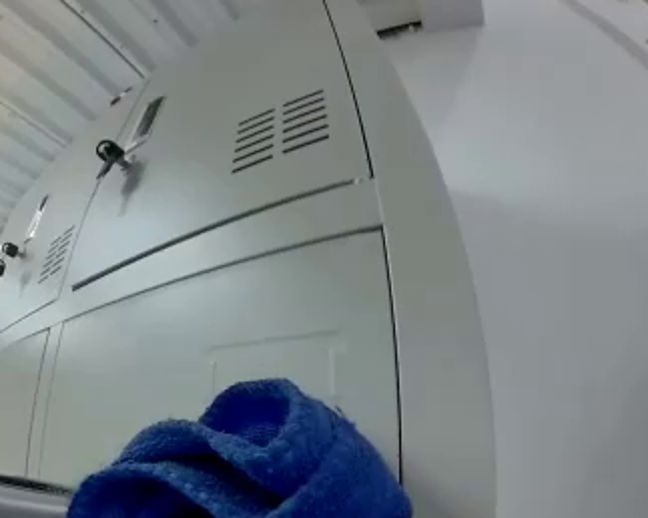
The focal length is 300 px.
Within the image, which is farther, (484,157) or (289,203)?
(484,157)

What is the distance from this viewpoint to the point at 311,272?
136mm

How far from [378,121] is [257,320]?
12.9 centimetres

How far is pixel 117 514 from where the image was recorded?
0.182 ft

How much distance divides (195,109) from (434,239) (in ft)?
0.88

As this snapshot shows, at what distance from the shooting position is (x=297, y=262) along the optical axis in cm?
14.2

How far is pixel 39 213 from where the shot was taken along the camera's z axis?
403mm

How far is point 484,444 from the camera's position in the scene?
3.18 inches

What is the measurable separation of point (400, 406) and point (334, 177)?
11.5cm

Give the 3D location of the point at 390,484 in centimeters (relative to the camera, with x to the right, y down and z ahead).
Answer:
(2.5, 7.1, 8.2)

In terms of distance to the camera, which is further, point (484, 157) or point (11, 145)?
point (11, 145)

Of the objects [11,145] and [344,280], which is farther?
[11,145]

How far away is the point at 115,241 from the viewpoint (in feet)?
0.72

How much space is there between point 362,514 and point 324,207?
131 mm

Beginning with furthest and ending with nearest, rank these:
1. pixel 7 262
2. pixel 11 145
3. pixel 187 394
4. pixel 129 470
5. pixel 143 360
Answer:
pixel 11 145, pixel 7 262, pixel 143 360, pixel 187 394, pixel 129 470

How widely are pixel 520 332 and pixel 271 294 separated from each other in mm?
516

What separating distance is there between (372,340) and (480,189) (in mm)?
676

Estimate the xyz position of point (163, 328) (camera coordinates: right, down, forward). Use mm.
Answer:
(-89, 35, 151)

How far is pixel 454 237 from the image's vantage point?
0.12m

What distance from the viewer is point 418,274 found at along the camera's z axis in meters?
0.12

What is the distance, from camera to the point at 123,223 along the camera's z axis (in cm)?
22.8

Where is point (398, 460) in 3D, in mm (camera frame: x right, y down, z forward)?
(27, 64, 85)

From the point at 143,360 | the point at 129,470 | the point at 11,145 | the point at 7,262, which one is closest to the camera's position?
the point at 129,470
